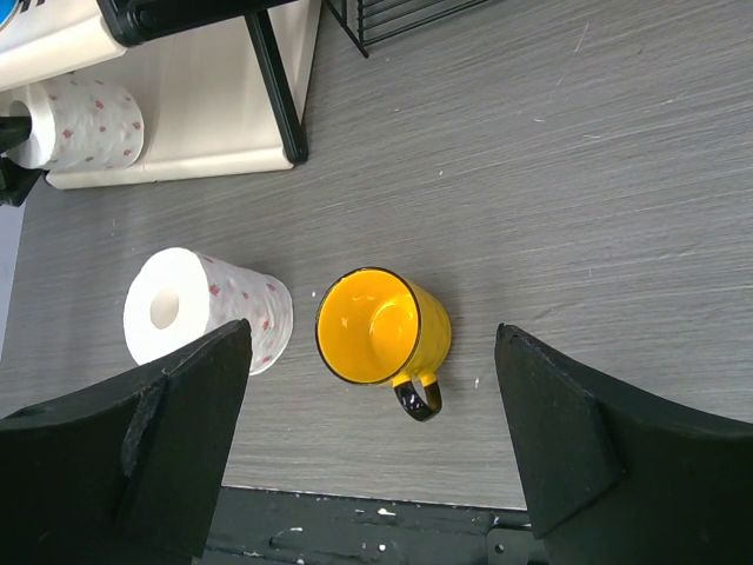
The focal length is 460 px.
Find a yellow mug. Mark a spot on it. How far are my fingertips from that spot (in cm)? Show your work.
Where the fingertips would meet: pixel (369, 337), depth ≈ 14.9 cm
Yellow mug: pixel (379, 327), depth ≈ 41.5 cm
Ahead = object depth - fingertip depth = 41.5 - 14.9 = 26.6 cm
Right of the fingertips ≈ 0.4 cm
Down from the fingertips ≈ 2.3 cm
Straight-line distance = √(ahead² + right² + down²) = √(26.6² + 0.4² + 2.3²) = 26.7 cm
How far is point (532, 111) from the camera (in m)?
0.405
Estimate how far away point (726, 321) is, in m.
0.313
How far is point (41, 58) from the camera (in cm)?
35.2
